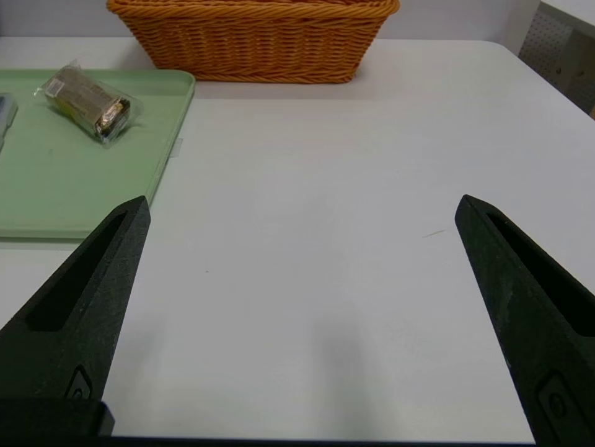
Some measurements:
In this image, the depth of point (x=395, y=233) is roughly 10.9 inches.
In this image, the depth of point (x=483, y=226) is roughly 4.2 inches.
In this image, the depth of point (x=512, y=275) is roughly 3.7 inches.
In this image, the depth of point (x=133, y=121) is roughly 14.6 inches.
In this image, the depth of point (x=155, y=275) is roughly 9.4 inches.
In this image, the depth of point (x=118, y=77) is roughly 17.3 inches.
